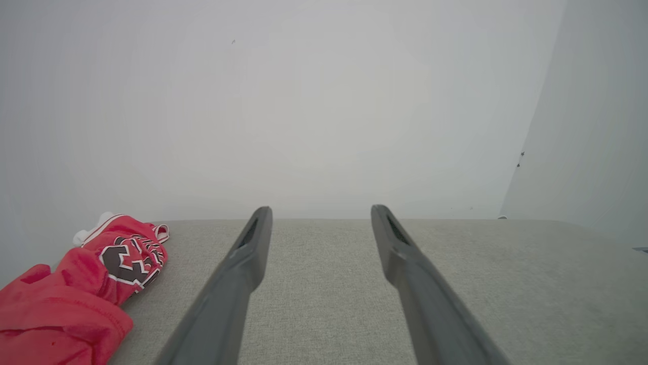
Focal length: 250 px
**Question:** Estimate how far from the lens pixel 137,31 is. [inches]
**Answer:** about 18.8 in

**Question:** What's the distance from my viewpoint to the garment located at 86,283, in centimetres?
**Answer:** about 21.2 cm

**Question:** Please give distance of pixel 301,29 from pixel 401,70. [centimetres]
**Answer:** about 24.5 cm

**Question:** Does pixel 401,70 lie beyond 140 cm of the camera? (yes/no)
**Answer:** no

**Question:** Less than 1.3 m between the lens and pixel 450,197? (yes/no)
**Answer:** yes

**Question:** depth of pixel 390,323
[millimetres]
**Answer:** about 269 mm

